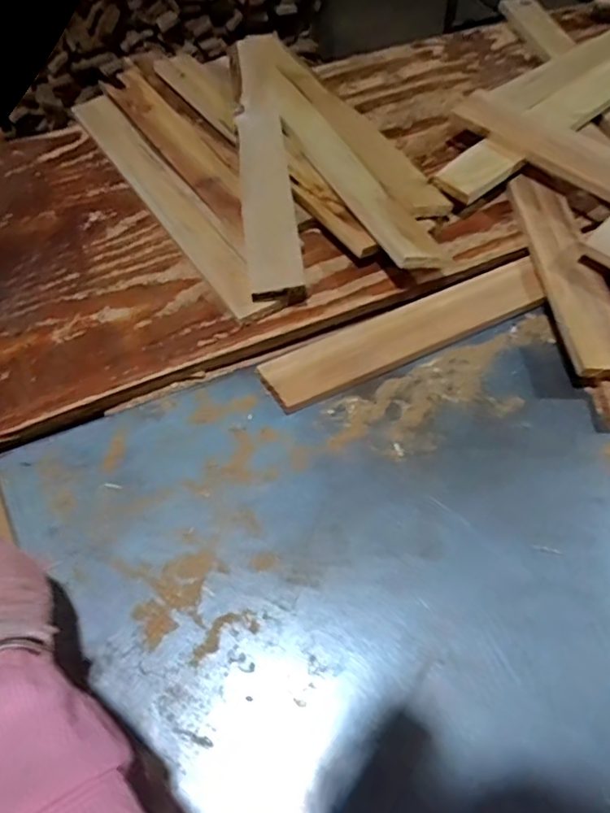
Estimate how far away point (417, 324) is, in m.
0.592
